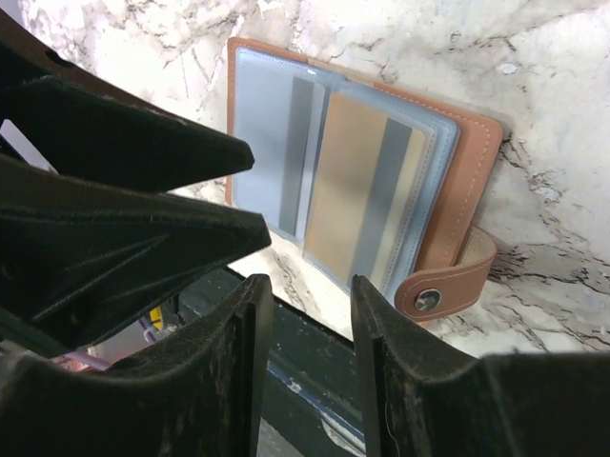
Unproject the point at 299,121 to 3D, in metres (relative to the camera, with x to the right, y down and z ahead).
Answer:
(-0.002, -0.052, 0.202)

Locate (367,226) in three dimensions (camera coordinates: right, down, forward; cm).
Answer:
(2.8, -0.1, 18.6)

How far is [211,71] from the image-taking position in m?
0.265

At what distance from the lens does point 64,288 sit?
135mm

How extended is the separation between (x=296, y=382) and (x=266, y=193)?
14.4 centimetres

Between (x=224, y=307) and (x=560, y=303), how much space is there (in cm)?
12.0

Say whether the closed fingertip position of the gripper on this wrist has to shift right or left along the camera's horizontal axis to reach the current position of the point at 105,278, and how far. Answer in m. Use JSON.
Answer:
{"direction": "left", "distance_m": 0.070}

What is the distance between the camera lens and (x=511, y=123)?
141mm

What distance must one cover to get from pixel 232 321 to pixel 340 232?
110 millimetres

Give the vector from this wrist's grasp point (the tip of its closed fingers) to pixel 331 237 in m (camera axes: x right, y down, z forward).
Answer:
(0.011, -0.015, 0.058)

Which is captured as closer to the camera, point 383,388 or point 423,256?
point 383,388

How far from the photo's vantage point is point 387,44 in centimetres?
16.8

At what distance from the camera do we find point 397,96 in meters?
0.164

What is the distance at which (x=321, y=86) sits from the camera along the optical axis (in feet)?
0.617

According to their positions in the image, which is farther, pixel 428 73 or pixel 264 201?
pixel 264 201

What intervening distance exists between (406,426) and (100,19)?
0.419 metres

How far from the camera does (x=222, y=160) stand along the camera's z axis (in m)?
0.182

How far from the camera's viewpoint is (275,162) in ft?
0.735

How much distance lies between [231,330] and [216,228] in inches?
2.17

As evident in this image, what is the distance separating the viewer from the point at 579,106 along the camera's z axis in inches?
4.90

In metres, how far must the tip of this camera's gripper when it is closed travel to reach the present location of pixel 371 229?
0.049

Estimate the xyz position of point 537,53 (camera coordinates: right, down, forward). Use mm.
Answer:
(75, -57, 129)

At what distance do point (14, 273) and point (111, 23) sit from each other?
0.990 ft

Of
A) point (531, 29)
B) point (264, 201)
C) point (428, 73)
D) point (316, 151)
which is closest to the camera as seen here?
point (531, 29)

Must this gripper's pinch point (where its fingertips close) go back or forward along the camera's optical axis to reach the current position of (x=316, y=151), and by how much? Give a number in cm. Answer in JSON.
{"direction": "forward", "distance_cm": 5.2}

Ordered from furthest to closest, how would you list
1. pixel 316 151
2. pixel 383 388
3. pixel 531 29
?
pixel 316 151, pixel 531 29, pixel 383 388

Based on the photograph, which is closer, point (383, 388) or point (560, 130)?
point (383, 388)
